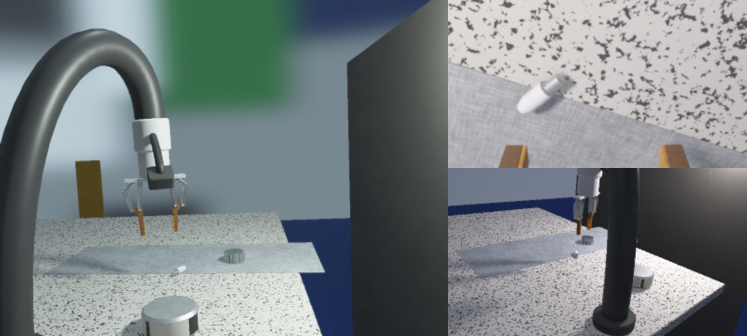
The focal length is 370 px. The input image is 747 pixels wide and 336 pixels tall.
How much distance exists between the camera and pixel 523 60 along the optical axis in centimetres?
24.5

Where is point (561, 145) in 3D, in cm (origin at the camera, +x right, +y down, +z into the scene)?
(-2.8, 4.8, 28.8)

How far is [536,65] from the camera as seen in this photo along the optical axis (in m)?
0.247

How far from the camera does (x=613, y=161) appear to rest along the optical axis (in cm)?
29.8

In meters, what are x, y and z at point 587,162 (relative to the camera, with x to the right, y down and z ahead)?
(-0.008, 0.064, 0.299)

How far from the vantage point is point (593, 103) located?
0.265 m

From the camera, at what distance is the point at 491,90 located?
258 mm

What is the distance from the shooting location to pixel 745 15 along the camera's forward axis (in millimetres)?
225

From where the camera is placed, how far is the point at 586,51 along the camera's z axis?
240 mm

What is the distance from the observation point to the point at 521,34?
23.3 cm

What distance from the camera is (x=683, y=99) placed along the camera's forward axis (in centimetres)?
26.2
